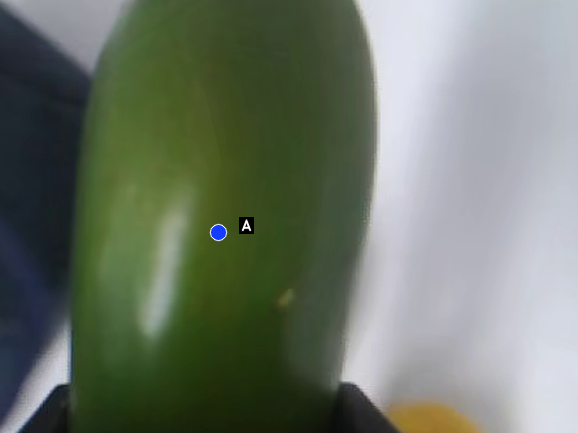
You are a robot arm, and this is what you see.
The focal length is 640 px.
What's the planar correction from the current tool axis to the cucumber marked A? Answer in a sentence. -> Pointing the fingers straight at the cucumber marked A calls for a shift of 0.2 cm to the right and 4.7 cm up.
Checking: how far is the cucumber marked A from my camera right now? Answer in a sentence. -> Measured from the camera, the cucumber marked A is 7.8 cm away.
